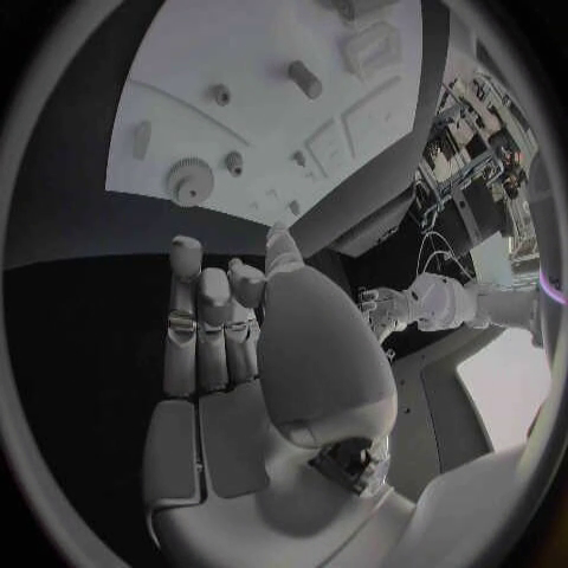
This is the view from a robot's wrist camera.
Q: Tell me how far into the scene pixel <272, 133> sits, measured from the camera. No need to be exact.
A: 17 centimeters
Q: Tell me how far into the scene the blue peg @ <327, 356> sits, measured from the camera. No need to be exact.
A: This image doesn't seem to have a blue peg in it.
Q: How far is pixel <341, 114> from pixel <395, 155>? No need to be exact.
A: 27 centimeters
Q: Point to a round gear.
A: <182, 181>
